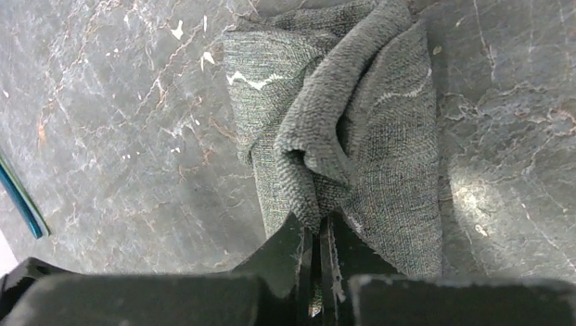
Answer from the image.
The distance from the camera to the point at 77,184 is 375 millimetres.
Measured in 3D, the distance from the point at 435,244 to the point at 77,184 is 327 millimetres.
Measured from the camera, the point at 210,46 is 214 millimetres away.
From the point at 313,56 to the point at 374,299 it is 135 millimetres.
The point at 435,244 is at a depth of 164 millimetres.
